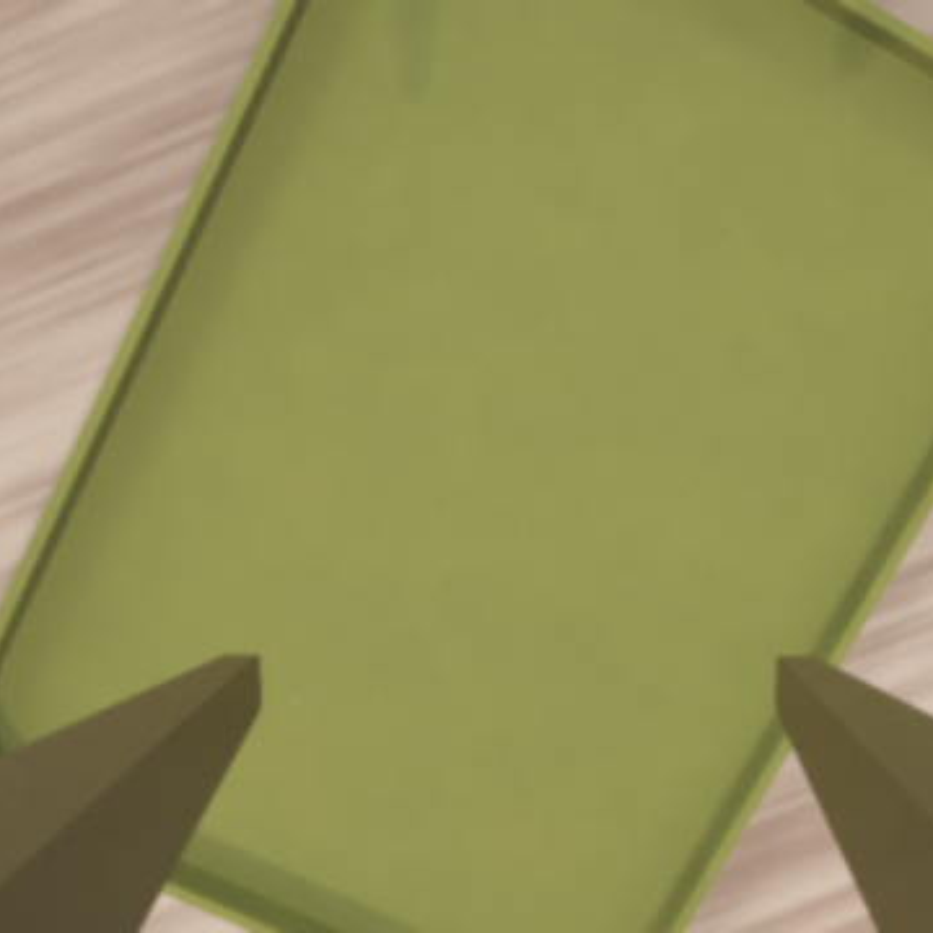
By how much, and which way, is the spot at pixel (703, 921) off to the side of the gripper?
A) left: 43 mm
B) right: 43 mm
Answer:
B)
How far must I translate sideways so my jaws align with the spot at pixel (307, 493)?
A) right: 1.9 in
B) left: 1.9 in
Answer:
B)
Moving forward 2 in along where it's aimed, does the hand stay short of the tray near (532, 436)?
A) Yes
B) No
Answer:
A)
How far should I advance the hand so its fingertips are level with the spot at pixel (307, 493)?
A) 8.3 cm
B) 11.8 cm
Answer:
A)
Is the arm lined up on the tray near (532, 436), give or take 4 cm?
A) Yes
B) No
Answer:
A)
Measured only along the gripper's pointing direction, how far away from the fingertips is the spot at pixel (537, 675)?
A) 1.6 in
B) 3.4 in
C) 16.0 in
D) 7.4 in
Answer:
B)
